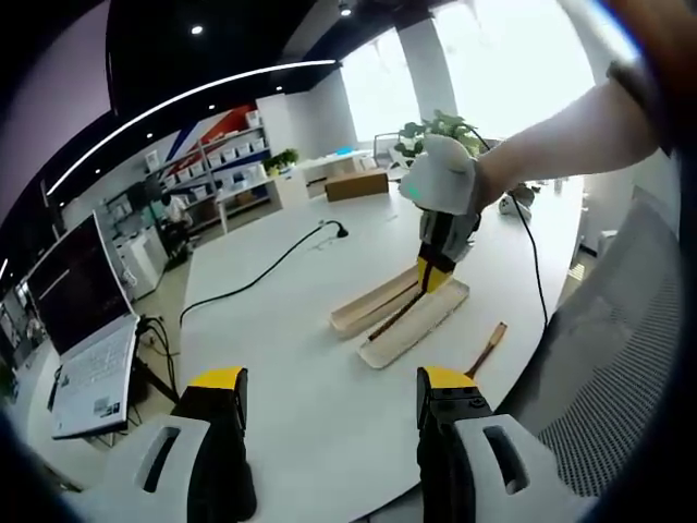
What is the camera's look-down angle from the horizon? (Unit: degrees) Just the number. 31
